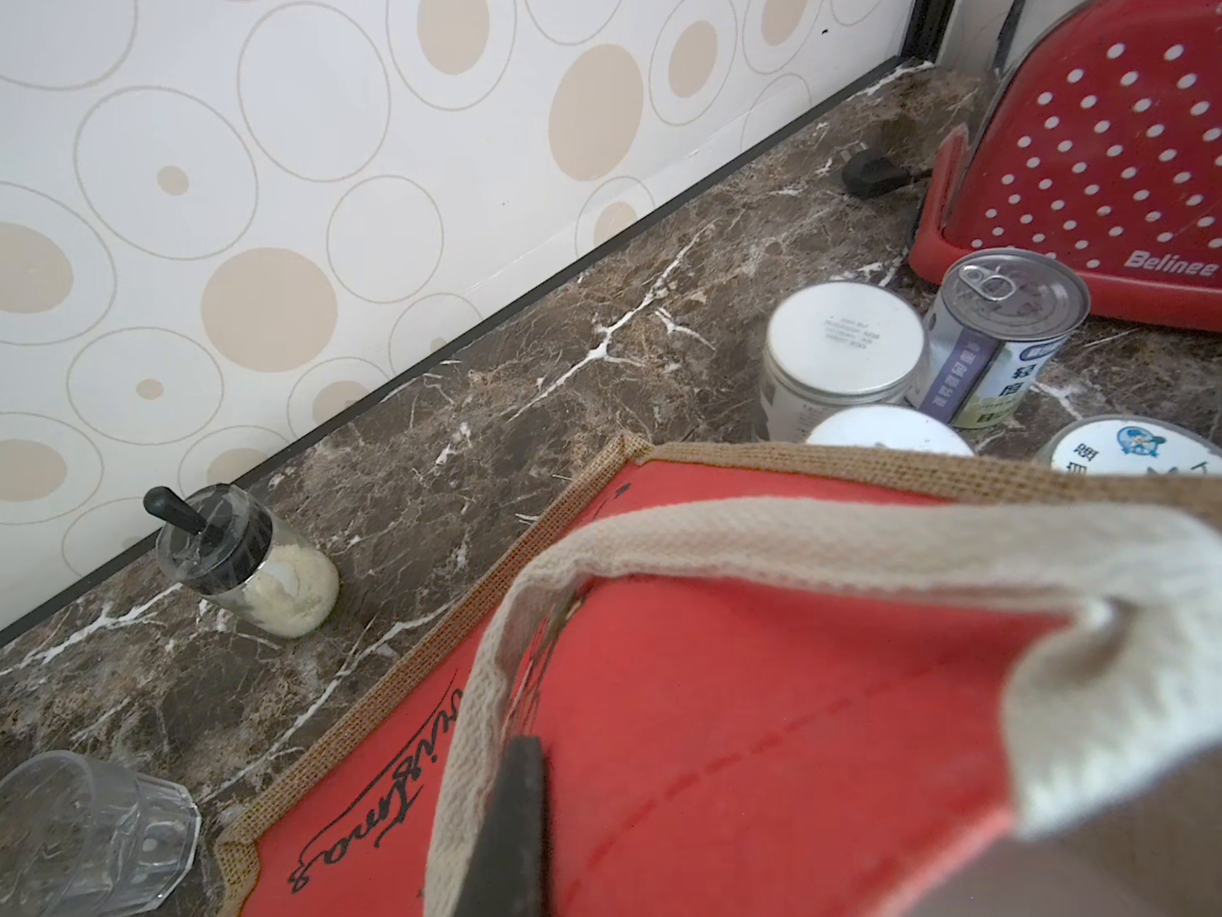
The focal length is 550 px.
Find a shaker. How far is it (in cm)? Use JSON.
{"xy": [228, 550], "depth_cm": 33.1}
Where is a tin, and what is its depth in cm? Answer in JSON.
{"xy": [1008, 309], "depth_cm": 33.4}
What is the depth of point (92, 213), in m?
0.363
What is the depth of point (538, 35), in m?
0.442
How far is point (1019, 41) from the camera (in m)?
0.356
